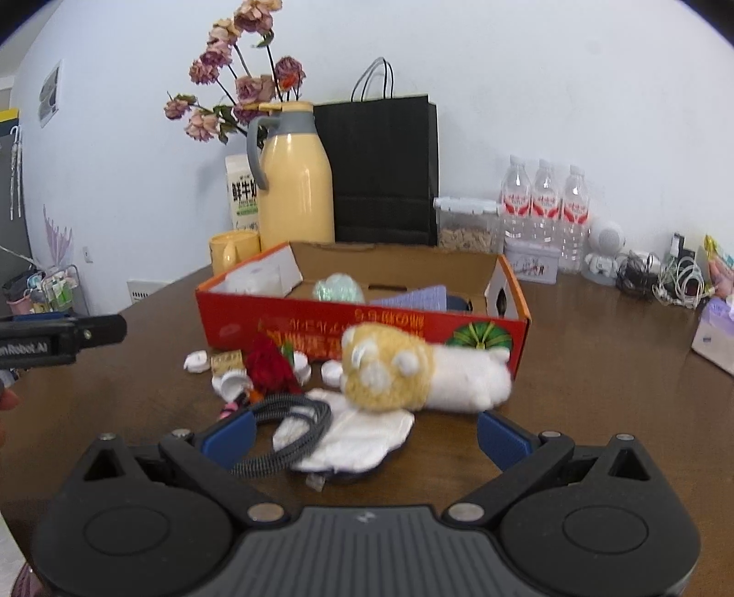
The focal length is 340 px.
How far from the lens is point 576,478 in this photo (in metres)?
0.076

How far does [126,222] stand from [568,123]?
1.455 metres

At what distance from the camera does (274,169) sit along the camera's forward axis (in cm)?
50.8

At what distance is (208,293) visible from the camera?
323 millimetres

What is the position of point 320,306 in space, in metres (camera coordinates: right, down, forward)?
(-0.041, -0.021, 0.296)

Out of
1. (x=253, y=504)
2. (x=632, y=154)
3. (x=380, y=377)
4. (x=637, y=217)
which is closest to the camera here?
(x=253, y=504)

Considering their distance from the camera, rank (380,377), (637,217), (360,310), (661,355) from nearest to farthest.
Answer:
(380,377) < (360,310) < (661,355) < (637,217)

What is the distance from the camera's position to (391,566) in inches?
1.69

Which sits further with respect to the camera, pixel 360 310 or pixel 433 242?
pixel 433 242

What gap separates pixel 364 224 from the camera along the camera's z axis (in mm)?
655

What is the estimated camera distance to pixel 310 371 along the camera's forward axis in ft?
1.059

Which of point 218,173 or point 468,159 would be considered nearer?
point 468,159

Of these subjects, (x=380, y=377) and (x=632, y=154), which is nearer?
(x=380, y=377)

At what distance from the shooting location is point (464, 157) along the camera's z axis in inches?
24.77

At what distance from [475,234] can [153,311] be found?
565mm

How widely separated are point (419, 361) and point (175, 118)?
811 millimetres

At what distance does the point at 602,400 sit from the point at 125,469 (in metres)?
0.350

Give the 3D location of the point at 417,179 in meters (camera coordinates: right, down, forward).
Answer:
(0.091, -0.278, 0.577)

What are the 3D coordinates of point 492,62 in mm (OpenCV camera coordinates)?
(258, -554, 506)

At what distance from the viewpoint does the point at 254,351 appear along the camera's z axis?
0.260 metres

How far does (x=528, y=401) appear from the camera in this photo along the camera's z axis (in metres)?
0.277

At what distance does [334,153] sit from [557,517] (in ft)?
2.291

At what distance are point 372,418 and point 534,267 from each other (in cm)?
48.1
